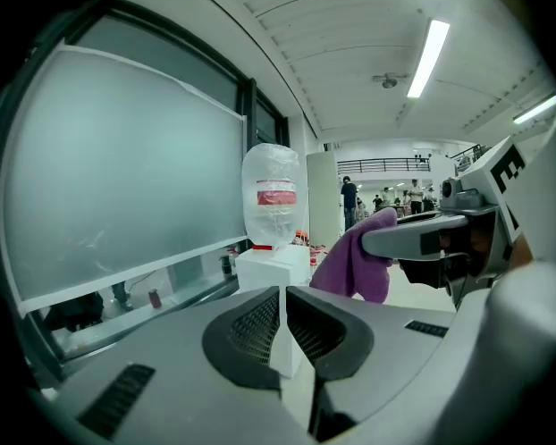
The dispenser near (265, 266) — depth (meters)? Digits only.
0.52

Out of pixel (332, 190) and pixel (376, 175), which one is the farther away?
pixel (376, 175)

Which one is farther, camera-wise: pixel (235, 104) or pixel (396, 190)?
pixel (396, 190)

I'd like to know which is nearer the camera: pixel (275, 218) or pixel (364, 158).
pixel (275, 218)

Compute the depth of pixel (315, 230) in camera coordinates. I need it in meters. Digits only.
1.84

